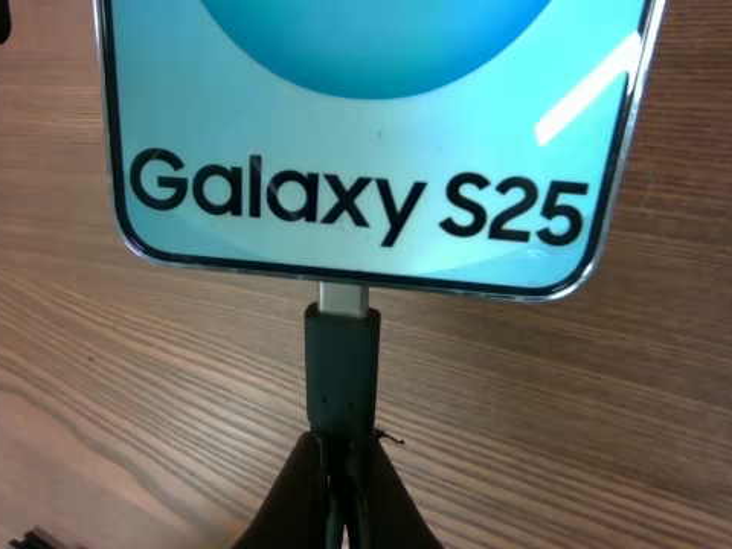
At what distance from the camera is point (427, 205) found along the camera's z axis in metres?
0.065

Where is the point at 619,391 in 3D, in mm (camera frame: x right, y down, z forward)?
(113, 52, 225)

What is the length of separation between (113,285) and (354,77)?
1.156ft

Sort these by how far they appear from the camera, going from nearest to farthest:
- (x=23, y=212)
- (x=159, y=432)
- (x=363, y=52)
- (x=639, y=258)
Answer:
(x=363, y=52) → (x=639, y=258) → (x=159, y=432) → (x=23, y=212)

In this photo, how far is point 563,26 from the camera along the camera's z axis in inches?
2.25

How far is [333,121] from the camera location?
0.063 m

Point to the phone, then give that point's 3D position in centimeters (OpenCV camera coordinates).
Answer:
[375,138], at (0.1, -1.7, 6.3)

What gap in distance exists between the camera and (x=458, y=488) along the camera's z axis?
0.849 ft

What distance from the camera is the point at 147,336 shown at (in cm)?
34.7

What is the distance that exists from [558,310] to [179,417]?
0.845 ft

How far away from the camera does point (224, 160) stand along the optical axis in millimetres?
67

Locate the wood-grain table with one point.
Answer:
[9,351]

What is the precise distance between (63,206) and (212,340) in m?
0.178

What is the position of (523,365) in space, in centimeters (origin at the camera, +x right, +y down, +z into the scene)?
(7.5, 4.3, 24.1)

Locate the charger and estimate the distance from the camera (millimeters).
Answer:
(343, 366), 83 millimeters

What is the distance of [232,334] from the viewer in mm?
314

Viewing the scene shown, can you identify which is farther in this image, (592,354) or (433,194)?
(592,354)

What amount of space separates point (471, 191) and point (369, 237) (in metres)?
0.015

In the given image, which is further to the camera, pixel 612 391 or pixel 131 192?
pixel 612 391

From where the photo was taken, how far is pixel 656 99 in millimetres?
212
